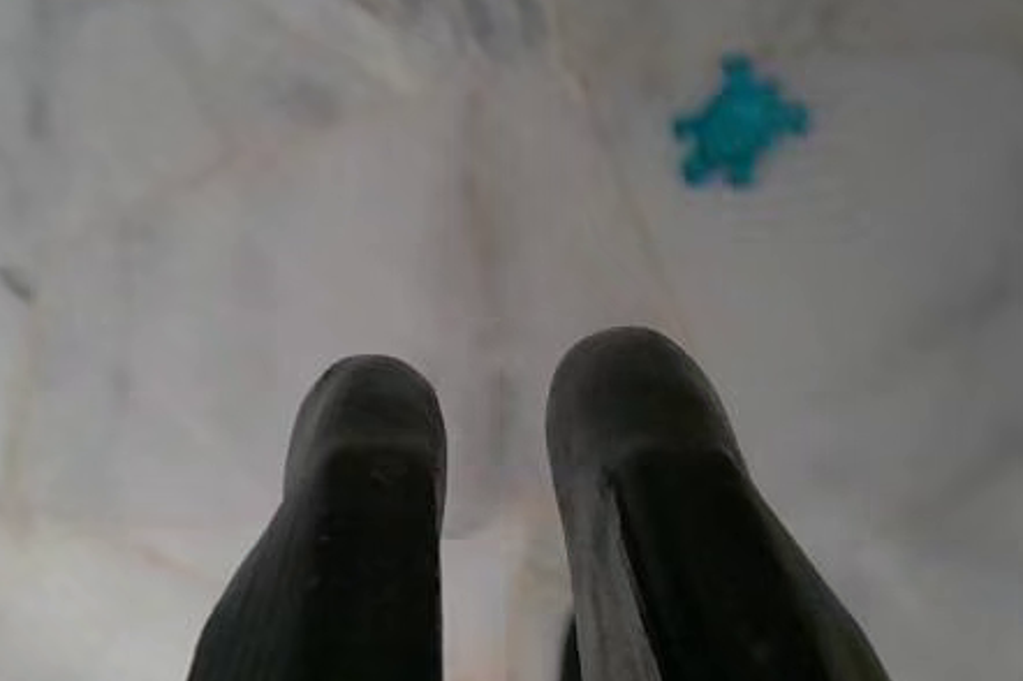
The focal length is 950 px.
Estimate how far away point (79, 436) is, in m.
0.69
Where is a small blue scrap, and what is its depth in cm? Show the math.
Location: (741, 123)
Edge pixels: (686, 182), (776, 82)
Span in the image = √((776 - 686)² + (182 - 82)²) = 135 px
True span ≈ 9.5 cm
Depth = focal length · true span / span in the image = 950 · 9.5 / 135 = 66.9 cm
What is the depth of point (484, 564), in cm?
65.8
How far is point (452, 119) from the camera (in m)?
0.68
